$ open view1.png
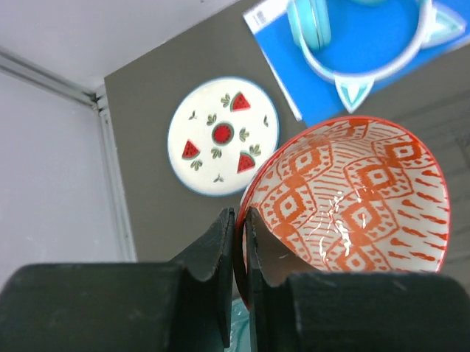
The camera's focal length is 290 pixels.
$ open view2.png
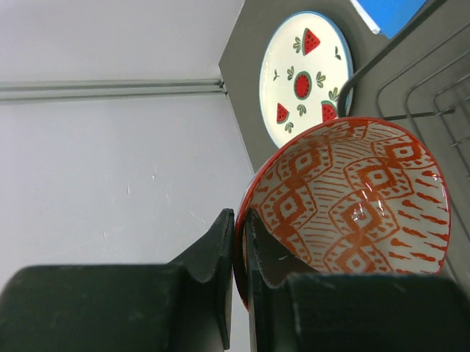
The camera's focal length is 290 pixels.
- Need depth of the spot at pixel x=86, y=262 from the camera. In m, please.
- 0.529m
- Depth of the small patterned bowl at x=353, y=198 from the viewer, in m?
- 0.176m
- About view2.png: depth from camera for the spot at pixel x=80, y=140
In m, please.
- 0.602m
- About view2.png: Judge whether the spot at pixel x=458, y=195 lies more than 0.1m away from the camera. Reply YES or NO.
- YES
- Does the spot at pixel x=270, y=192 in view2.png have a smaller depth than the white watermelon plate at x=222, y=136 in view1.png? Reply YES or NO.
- YES
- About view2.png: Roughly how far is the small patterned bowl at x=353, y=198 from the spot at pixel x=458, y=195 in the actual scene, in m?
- 0.162m
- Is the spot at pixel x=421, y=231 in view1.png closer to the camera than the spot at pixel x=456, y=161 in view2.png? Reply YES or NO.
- YES
